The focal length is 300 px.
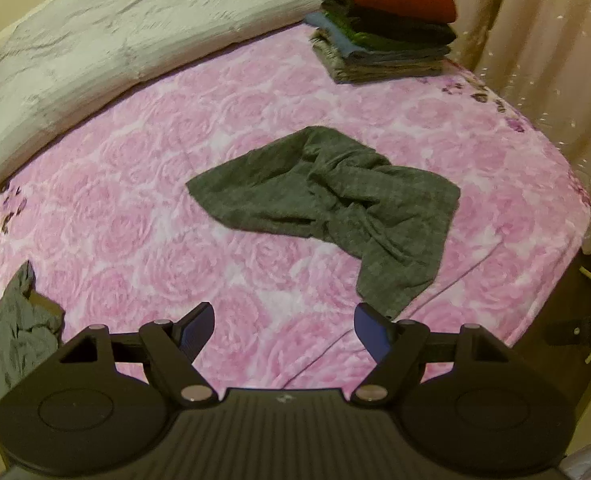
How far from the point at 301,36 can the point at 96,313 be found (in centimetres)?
86.0

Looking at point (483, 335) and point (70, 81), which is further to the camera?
point (70, 81)

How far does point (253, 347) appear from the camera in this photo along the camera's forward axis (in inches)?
15.67

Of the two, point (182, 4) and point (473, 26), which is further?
point (473, 26)

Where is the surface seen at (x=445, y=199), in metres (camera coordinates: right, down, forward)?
(0.247, -0.065, 0.446)

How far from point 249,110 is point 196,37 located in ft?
0.978

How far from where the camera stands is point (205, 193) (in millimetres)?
497

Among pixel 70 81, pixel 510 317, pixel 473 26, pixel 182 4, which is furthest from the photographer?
pixel 473 26

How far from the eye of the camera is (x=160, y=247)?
46.6cm

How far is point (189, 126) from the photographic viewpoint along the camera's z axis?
579 mm

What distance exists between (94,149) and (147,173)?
0.204 m

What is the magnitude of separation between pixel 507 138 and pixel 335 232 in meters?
0.490

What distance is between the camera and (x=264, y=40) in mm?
721

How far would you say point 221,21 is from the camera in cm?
63.4

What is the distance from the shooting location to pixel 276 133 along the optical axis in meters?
0.565

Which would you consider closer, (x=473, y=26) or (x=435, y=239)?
(x=435, y=239)

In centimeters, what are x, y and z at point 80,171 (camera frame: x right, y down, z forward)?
(-49.2, -15.6, 54.4)

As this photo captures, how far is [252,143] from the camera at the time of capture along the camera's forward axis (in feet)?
1.823

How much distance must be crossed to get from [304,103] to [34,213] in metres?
0.685

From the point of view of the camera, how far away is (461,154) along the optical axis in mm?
521

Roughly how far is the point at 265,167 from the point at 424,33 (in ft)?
1.603

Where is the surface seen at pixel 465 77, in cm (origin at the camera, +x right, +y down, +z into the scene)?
(46.8, -44.0, 62.8)

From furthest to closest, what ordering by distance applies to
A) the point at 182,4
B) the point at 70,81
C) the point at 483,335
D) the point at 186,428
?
1. the point at 182,4
2. the point at 70,81
3. the point at 483,335
4. the point at 186,428
